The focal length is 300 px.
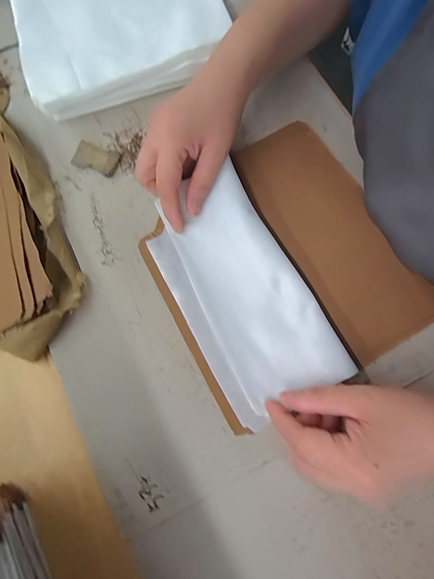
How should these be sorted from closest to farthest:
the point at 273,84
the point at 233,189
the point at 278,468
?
the point at 278,468 → the point at 233,189 → the point at 273,84

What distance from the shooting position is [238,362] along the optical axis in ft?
0.871

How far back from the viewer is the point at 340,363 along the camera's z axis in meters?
0.250

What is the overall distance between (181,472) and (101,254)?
8.24 inches

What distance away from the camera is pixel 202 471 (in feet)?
0.822

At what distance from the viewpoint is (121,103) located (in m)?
0.336

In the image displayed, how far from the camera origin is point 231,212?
0.276 meters

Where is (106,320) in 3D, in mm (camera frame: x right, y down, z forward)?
(-103, 28, 281)

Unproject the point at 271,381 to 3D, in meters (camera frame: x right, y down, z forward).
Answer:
(0.047, 0.078, 0.260)

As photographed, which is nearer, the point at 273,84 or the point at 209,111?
the point at 209,111

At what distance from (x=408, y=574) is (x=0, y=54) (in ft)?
2.122

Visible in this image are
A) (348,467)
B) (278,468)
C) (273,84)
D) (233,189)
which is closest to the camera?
(348,467)

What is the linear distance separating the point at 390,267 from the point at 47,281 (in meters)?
0.319

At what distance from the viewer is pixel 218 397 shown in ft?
0.866

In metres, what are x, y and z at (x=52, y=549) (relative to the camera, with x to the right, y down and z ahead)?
(-0.130, 0.205, 0.239)

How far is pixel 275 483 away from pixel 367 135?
29.2 centimetres

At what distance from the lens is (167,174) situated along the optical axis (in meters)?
0.262

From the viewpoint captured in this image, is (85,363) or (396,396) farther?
(85,363)

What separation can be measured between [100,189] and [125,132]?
0.072 m

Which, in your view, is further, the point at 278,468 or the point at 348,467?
the point at 278,468

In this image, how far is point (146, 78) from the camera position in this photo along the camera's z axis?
315mm

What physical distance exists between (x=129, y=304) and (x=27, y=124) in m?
0.238

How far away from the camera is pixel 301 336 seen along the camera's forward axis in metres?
0.262
